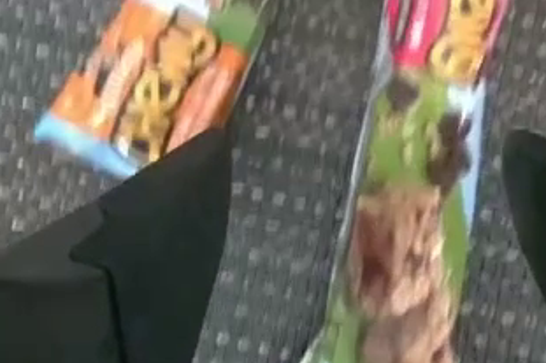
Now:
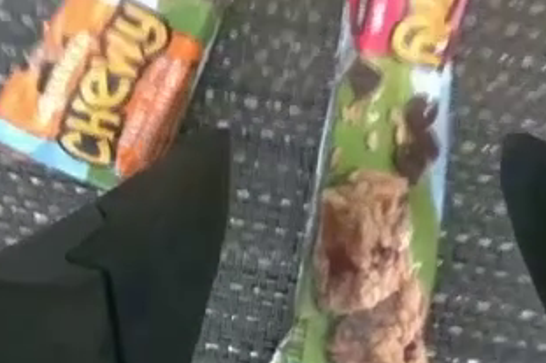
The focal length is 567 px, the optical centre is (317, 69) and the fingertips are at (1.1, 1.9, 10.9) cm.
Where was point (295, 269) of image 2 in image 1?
[327, 274]
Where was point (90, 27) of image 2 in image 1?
[145, 35]
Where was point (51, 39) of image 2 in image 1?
[108, 45]
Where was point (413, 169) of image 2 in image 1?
[446, 182]
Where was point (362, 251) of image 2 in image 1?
[394, 258]
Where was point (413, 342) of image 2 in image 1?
[440, 349]
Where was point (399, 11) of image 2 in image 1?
[437, 30]
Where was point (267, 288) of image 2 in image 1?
[299, 292]
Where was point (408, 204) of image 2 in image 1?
[440, 215]
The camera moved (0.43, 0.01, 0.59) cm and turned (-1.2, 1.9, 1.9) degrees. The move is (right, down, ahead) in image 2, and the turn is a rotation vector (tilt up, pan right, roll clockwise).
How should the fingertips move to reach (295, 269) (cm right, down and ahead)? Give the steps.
Same point in image 1: (327, 274)
Lens distortion: small
Corrected for the turn = (327, 274) rotated by (1.2, -1.9, -1.9) degrees = (315, 260)
Parallax in x = 315 - 295 = 20 px
Pixels from centre = 315 - 317 = -2 px
Depth = (focal length * move right - pixels from centre * move ahead) / parallax = (567 * 0.43 - (-2) * 0.59) / 20 = (243.81 - (-1.18)) / 20 = 244.99 / 20 = 12.2 cm
Right of the camera = (x - centre x) * depth / focal length = (295 - 317) * 12.2 / 567 = -0.5 cm
Down from the camera = (y - centre y) * depth / focal length = (269 - 69) * 12.2 / 567 = 4.3 cm
From the fingertips = (right, down, depth) - fingertips = (-0.5, 4.3, 12.2) - (1.1, 1.9, 10.9) = (-1.6, 2.4, 1.3) cm
Is that point where the fingertips would close? no
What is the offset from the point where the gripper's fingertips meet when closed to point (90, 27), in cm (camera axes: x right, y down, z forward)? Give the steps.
Same point in image 1: (145, 35)
Lens distortion: small
Corrected for the turn = (145, 35) rotated by (1.2, -1.9, -1.9) degrees = (123, 29)
Parallax in x = 123 - 90 = 33 px
Pixels from centre = 123 - 317 = -194 px
Depth = (focal length * move right - pixels from centre * move ahead) / parallax = (567 * 0.43 - (-194) * 0.59) / 33 = (243.81 - (-114.46)) / 33 = 358.27 / 33 = 10.9 cm
Right of the camera = (x - centre x) * depth / focal length = (90 - 317) * 10.9 / 567 = -4.4 cm
Down from the camera = (y - centre y) * depth / focal length = (27 - 69) * 10.9 / 567 = -0.8 cm
From the fingertips = (right, down, depth) - fingertips = (-4.4, -0.8, 10.9) - (1.1, 1.9, 10.9) = (-5.5, -2.7, 0.0) cm
Is that point where the fingertips would close? no
